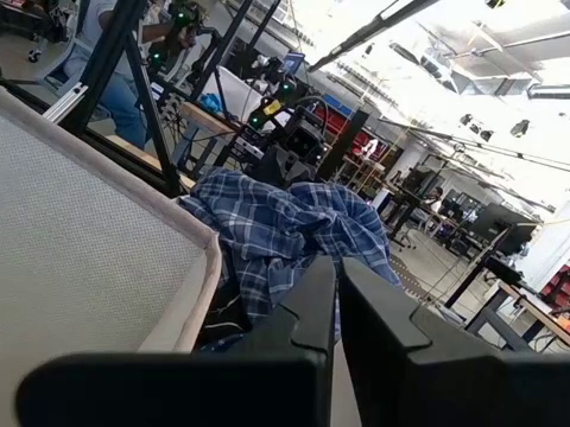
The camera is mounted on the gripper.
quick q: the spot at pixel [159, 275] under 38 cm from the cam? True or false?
True
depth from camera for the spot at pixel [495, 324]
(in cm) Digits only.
357.3
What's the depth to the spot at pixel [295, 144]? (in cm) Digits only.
63.7
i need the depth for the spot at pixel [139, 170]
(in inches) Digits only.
30.4
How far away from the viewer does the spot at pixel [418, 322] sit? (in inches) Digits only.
2.7
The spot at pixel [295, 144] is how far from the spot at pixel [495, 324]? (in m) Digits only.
3.717
